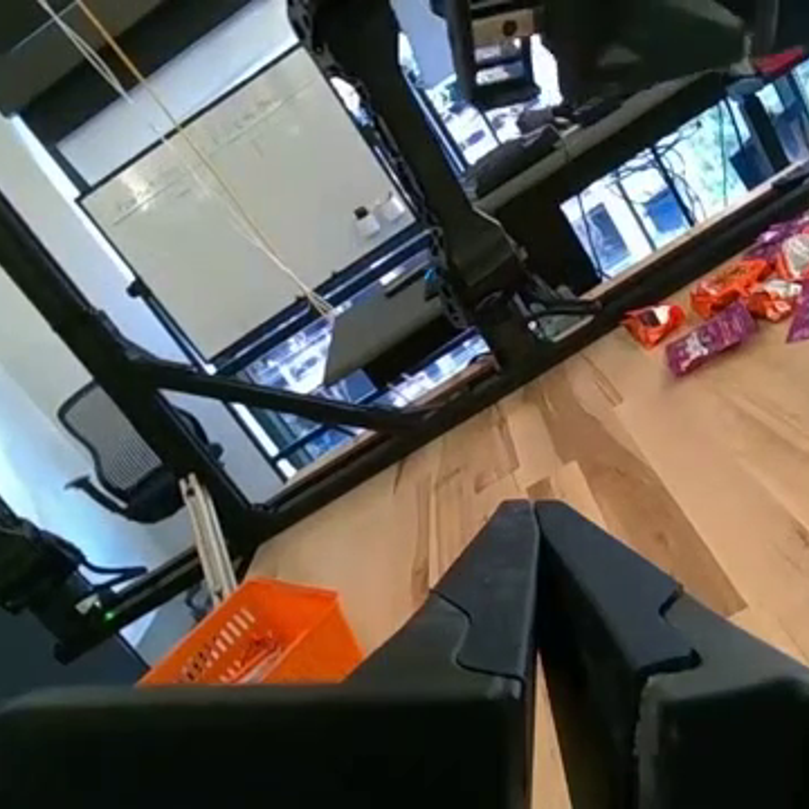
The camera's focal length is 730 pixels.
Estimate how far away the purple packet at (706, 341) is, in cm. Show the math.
Physical size ≈ 7.3 cm
Opposite edges: (670, 365), (749, 314)
Size in pixels = √((749 - 670)² + (365 - 314)²) = 94 px
Depth = focal length · physical size / size in pixels = 730 · 7.3 / 94 = 56.7 cm
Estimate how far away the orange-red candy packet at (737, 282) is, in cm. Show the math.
Physical size ≈ 7.2 cm
Opposite edges: (693, 304), (770, 266)
Size in pixels = √((770 - 693)² + (304 - 266)²) = 86 px
Depth = focal length · physical size / size in pixels = 730 · 7.2 / 86 = 61.1 cm
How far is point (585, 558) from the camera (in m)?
0.08
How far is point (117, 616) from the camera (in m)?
0.84
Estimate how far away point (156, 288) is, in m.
3.35
